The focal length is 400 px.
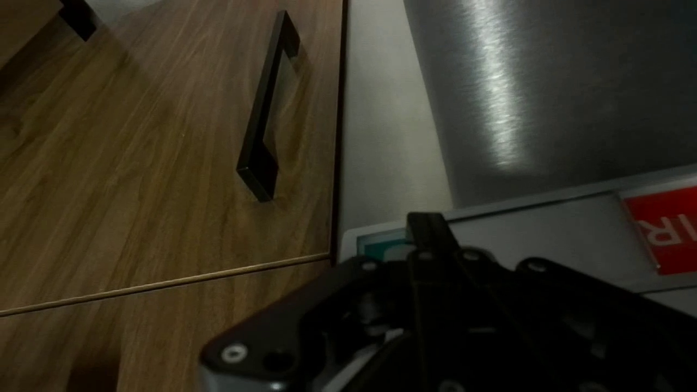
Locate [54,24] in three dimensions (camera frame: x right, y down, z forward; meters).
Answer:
(-0.509, -0.297, 0.685)

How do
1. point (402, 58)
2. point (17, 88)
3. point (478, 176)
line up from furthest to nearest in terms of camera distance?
1. point (17, 88)
2. point (402, 58)
3. point (478, 176)

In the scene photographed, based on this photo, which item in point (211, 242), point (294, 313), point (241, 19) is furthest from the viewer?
point (241, 19)

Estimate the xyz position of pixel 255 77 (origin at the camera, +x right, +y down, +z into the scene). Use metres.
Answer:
(-0.096, -0.121, 0.400)

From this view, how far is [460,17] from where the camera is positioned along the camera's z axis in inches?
12.22

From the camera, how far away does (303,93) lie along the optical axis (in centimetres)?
35.2

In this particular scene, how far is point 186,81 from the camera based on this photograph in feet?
1.47

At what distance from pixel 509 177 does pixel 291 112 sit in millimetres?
200

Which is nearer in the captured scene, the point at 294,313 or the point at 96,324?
the point at 294,313

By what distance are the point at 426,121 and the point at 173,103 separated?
0.30 meters

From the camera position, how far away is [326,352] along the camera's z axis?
103 mm

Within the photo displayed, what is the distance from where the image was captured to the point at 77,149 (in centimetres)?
43.0

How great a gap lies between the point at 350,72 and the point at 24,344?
0.30 metres

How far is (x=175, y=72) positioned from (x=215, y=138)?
180 mm

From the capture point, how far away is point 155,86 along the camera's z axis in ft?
1.54

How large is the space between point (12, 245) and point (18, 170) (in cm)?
14.0

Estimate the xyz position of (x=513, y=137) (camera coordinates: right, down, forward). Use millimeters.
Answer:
(88, -33, 217)

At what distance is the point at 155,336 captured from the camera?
0.773ft

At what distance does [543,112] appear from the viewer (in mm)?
221

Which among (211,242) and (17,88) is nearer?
(211,242)

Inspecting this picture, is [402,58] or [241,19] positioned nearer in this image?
[402,58]

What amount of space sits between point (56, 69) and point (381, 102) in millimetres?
628

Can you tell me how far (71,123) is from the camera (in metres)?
0.48
